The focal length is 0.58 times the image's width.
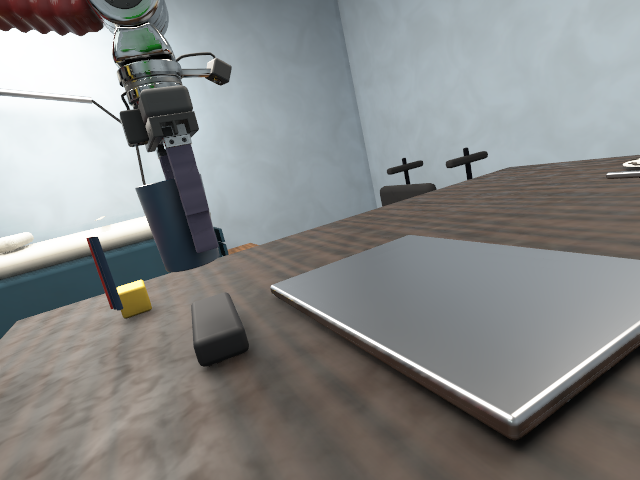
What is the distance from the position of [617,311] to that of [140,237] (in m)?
2.832

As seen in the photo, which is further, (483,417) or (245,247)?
(245,247)

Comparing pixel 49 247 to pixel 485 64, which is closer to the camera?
pixel 49 247

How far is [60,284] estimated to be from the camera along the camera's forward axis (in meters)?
2.503

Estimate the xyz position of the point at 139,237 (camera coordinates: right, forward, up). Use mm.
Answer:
(-1281, 2702, 18)

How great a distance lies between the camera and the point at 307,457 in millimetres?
271

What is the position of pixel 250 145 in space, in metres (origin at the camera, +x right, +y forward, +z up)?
(-0.749, 4.102, 1.018)

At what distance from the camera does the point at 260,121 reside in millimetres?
4130

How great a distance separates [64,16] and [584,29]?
2.992 metres

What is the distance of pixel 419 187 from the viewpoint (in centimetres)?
241.7

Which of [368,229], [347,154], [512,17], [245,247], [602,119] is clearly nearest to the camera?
[368,229]

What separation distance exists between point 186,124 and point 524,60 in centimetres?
310.6

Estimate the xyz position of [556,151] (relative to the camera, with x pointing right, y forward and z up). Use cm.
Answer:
(171.5, 276.0, 64.2)

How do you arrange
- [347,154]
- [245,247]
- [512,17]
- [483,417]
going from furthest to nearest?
[347,154] > [245,247] > [512,17] > [483,417]

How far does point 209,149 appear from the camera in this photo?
12.832 feet

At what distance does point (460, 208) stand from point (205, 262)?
2.416ft

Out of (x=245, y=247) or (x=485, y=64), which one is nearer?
(x=485, y=64)

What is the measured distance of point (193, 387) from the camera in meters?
0.401

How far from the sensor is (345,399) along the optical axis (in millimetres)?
325

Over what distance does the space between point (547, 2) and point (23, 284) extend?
12.708 feet

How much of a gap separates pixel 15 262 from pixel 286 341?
2.688 meters

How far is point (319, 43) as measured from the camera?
436.7 cm

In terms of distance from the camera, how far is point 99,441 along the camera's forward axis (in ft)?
1.130
